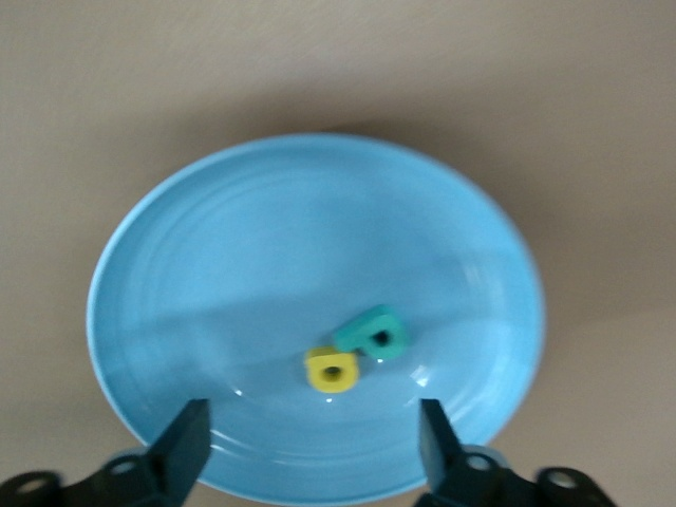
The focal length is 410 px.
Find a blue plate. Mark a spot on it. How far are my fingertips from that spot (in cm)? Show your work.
Where the fingertips would meet: pixel (315, 412), depth ≈ 16.4 cm
Blue plate: pixel (265, 233), depth ≈ 17.5 cm
Ahead = object depth - fingertip depth = 17.5 - 16.4 = 1.1 cm
Right of the fingertips ≈ -2.2 cm
Down from the fingertips ≈ -7.3 cm
Straight-line distance = √(ahead² + right² + down²) = √(1.1² + (-2.2)² + (-7.3)²) = 7.7 cm
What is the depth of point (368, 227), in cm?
17.6
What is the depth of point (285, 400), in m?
0.212
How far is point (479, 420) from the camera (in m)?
0.205
